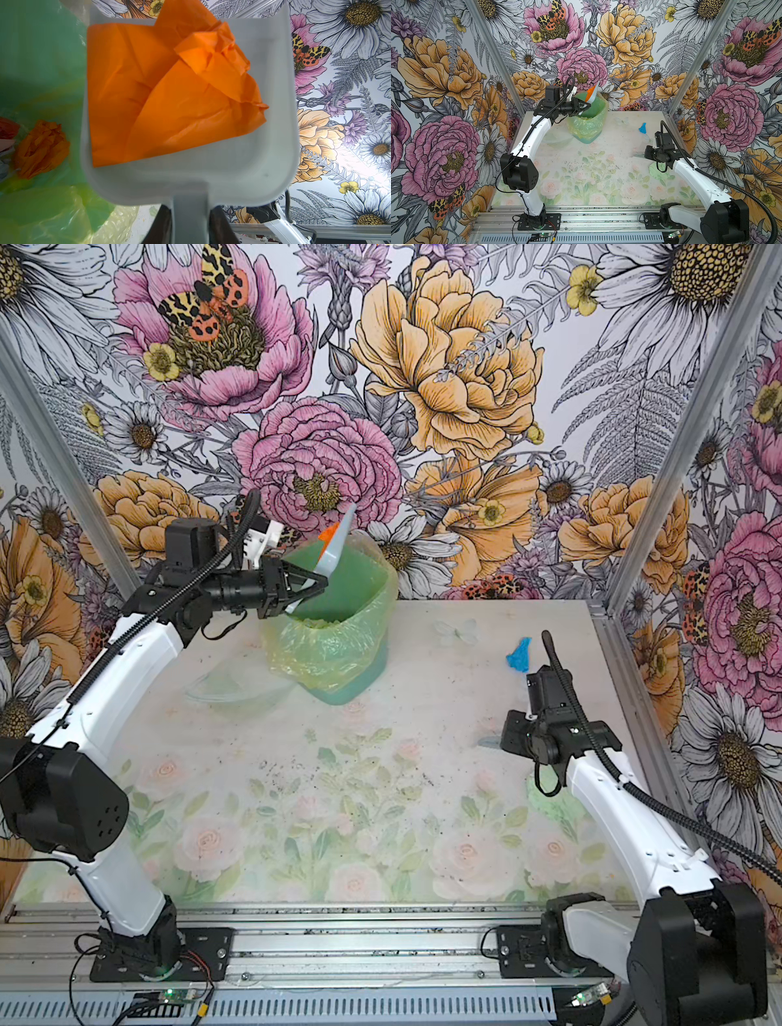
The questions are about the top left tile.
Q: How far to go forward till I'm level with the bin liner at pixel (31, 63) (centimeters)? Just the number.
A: 14.0
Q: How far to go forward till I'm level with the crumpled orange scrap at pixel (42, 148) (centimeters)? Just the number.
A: 13.0
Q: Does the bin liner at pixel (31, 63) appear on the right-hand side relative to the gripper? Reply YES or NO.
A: NO
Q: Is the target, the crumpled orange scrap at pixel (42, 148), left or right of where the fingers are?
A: left
